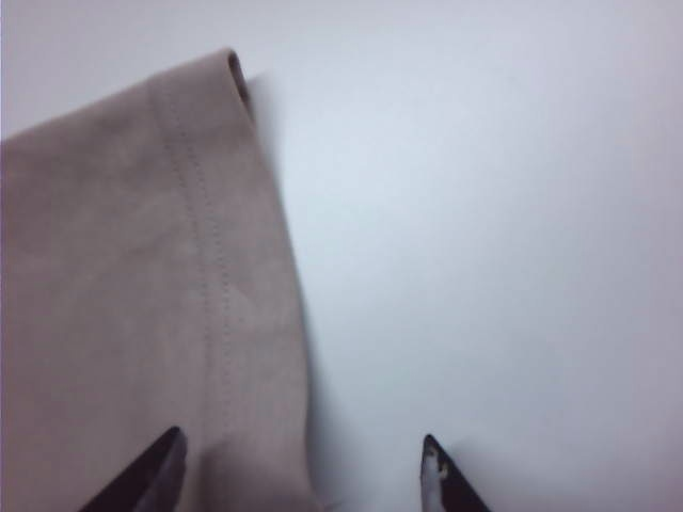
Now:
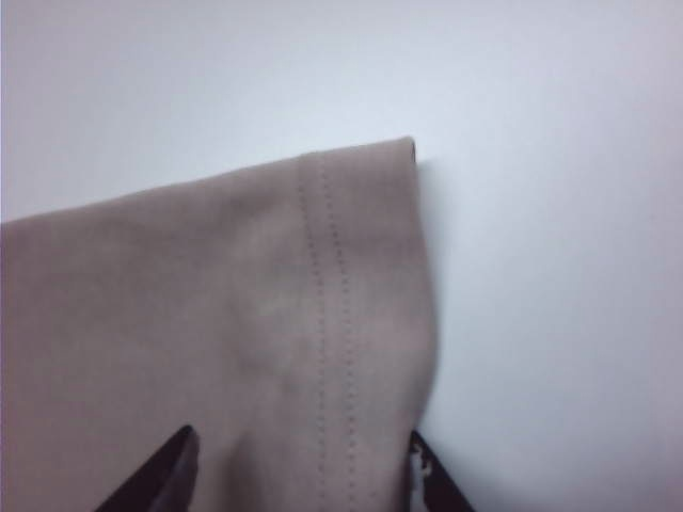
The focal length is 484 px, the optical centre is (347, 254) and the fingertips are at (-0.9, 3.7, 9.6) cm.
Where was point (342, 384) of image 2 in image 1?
[221, 286]
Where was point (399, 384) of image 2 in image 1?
[269, 280]
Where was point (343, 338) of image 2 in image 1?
[211, 233]
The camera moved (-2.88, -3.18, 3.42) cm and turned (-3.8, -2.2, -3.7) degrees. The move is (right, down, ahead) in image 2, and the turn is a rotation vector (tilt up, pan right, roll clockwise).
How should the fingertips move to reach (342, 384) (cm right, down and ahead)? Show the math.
Same point in image 1: (221, 286)
Lens distortion: small
With the camera's turn undone = (221, 286) rotated by (3.8, 2.2, 3.7) degrees = (240, 246)
Shift in y = 246 - 384 = -138 px
Pixels from centre = 246 - 254 = -8 px
Depth = (focal length · move down - pixels from centre · move ahead) / shift = (484 · (-3.18) - (-8) · 3.42) / (-138) = (-1539.12 - (-27.36)) / (-138) = -1511.76 / (-138) = 11.0 cm
Right of the camera = (x - centre x) · depth / focal length = (342 - 347) · 11.0 / 484 = -0.1 cm
Down from the camera = (y - centre y) · depth / focal length = (384 - 254) · 11.0 / 484 = 3.0 cm
Offset = (right, down, depth) - fingertips = (-0.1, 3.0, 11.0) - (-0.9, 3.7, 9.6) = (0.8, -0.7, 1.4) cm
Is that point where the fingertips would close? no
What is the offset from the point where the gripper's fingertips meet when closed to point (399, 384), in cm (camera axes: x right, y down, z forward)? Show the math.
Same point in image 1: (269, 280)
Lens distortion: small
With the camera's turn undone = (269, 280) rotated by (3.8, 2.2, 3.7) degrees = (288, 243)
Shift in y = 243 - 384 = -141 px
Pixels from centre = 243 - 254 = -11 px
Depth = (focal length · move down - pixels from centre · move ahead) / shift = (484 · (-3.18) - (-11) · 3.42) / (-141) = (-1539.12 - (-37.62)) / (-141) = -1501.5 / (-141) = 10.6 cm
Right of the camera = (x - centre x) · depth / focal length = (399 - 347) · 10.6 / 484 = 1.1 cm
Down from the camera = (y - centre y) · depth / focal length = (384 - 254) · 10.6 / 484 = 2.8 cm
Offset = (right, down, depth) - fingertips = (1.1, 2.8, 10.6) - (-0.9, 3.7, 9.6) = (2.0, -0.9, 1.0) cm
Is that point where the fingertips would close? maybe
